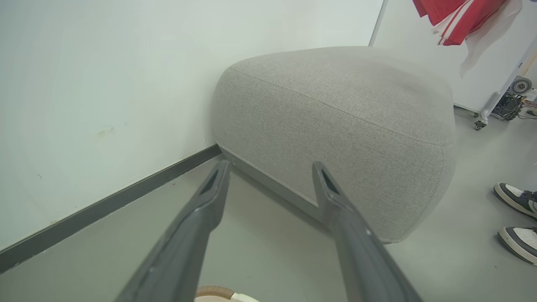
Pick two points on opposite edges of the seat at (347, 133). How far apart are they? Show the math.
Actual size ≈ 52.2 cm
Endpoints: (216, 86), (454, 171)
Size in pixels = sqrt((454 - 216)^2 + (171 - 86)^2) = 253 px
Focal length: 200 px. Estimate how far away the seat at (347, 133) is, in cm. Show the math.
Depth = focal length * actual size / size in pixels = 200 * 52.2 / 253 = 41.3 cm
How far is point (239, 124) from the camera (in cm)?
49.3
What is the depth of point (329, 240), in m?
0.52
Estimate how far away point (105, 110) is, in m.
0.39
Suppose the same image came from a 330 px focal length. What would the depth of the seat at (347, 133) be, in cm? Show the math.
Depth = focal length * actual size / size in pixels = 330 * 52.2 / 253 = 68.1 cm
